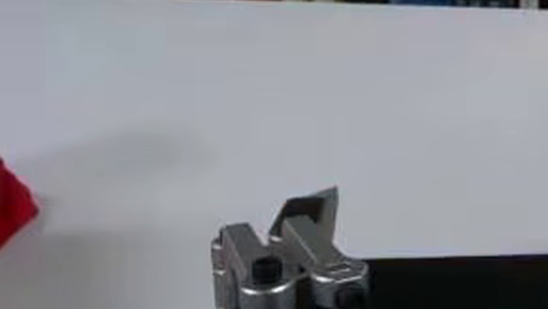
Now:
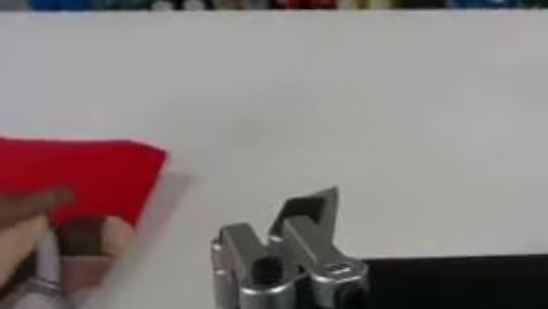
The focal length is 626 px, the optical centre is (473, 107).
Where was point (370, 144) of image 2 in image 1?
[318, 121]
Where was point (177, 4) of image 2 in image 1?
out of view
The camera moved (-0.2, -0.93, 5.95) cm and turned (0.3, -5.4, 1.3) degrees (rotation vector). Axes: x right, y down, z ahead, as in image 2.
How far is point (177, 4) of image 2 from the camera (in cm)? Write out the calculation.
In image 1: out of view, so can't triangulate
Depth ~ 145.2 cm
